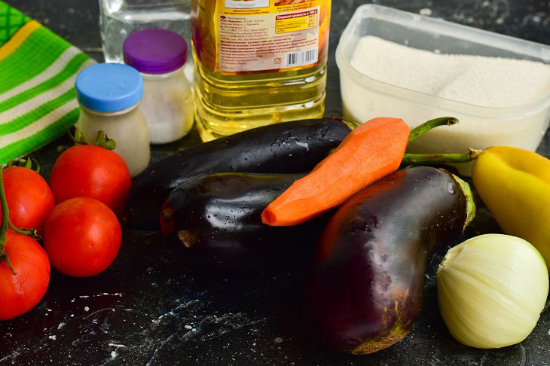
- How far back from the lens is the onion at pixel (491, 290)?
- I'd say 57.9 cm.
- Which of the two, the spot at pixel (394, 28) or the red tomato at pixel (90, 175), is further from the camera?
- The spot at pixel (394, 28), it's more distant.
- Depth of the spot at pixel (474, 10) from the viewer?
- Roughly 93.4 cm from the viewpoint.
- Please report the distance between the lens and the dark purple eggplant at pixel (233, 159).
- 65.8 cm from the camera.
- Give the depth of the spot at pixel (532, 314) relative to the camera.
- That's 58.5 cm.
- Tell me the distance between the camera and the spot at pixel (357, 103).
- Somewhere near 73.6 cm.
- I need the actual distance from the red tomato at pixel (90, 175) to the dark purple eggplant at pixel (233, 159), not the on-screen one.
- It's about 9.2 cm.
